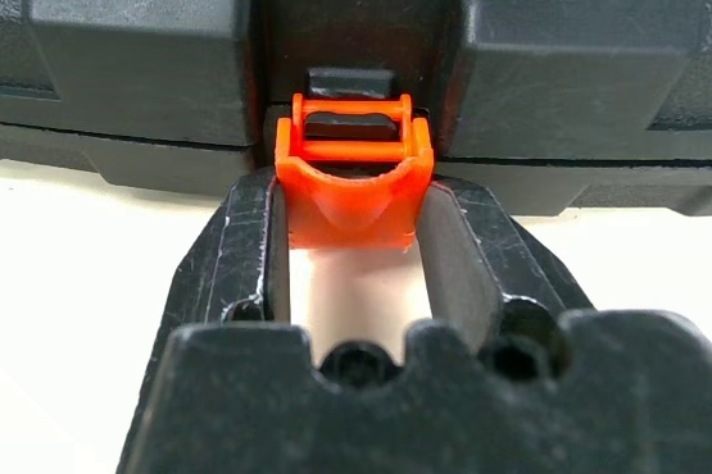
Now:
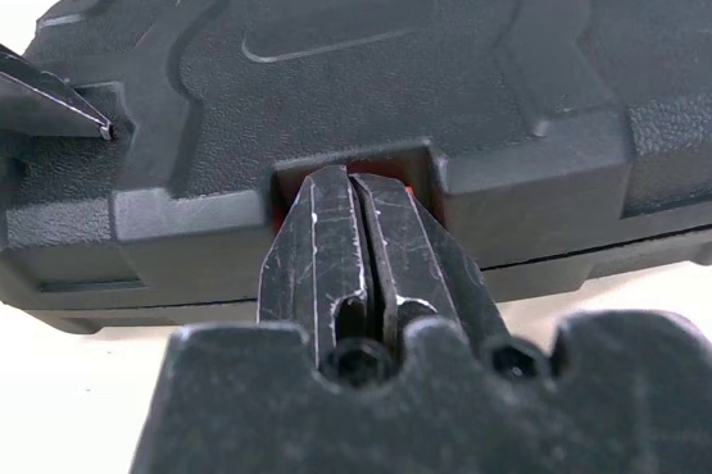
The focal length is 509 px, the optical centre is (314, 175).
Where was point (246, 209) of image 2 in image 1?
[214, 11]
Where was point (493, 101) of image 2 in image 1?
out of view
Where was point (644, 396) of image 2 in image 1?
on the gripper
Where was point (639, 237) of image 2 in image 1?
[656, 159]
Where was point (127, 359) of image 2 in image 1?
[20, 201]
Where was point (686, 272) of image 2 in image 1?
[667, 222]
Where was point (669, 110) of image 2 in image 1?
out of view
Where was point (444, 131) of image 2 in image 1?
out of view
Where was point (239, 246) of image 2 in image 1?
[193, 62]
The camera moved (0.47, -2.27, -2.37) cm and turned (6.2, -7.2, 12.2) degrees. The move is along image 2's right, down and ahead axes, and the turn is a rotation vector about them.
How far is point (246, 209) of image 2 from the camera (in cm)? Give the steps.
In image 1: (214, 11)
Lens distortion: small
Corrected for the turn = (214, 11) rotated by (-6.2, 7.2, -12.2) degrees = (255, 89)
Shift in y = 89 − 209 = -120 px
Pixels from centre = 89 − 175 = -86 px
Depth = (focal length × move down − pixels from centre × move ahead) ÷ shift = (509 × (-2.27) − (-86) × (-2.37)) ÷ (-120) = (-1155.43 − 203.82) ÷ (-120) = -1359.25 ÷ (-120) = 11.3 cm
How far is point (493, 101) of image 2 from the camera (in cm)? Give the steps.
In image 1: out of view, so can't triangulate
Depth by eye ≈ 11.4 cm
